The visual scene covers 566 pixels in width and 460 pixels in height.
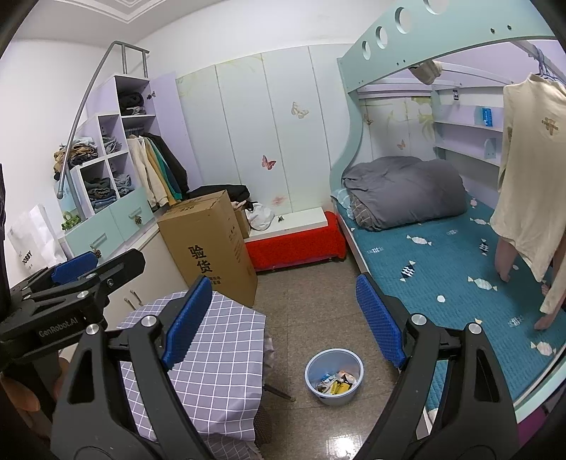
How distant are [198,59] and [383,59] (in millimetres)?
1520

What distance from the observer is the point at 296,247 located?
1.724 metres

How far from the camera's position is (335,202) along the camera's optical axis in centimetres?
188.2

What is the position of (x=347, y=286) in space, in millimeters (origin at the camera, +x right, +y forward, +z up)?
(473, 1521, -504)

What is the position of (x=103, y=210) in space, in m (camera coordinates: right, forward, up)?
(-1.009, 0.914, 0.047)

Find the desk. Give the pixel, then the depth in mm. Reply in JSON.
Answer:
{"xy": [219, 354], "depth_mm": 461}

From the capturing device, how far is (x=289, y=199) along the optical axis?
1.952 meters

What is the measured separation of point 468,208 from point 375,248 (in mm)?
919

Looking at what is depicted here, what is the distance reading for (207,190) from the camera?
1735 millimetres

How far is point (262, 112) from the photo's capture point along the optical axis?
5.386 feet

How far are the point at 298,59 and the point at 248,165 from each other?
1019 mm

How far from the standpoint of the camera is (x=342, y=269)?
5.615 ft

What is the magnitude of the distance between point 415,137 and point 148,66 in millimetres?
2623

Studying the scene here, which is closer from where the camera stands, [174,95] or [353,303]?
[353,303]

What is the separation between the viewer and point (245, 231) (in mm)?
1722

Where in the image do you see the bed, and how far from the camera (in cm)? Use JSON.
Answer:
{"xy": [442, 269], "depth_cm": 84.9}

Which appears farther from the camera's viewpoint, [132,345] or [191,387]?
[191,387]

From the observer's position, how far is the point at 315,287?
62.88 inches

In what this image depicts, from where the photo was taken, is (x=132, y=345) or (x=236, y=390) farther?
(x=236, y=390)
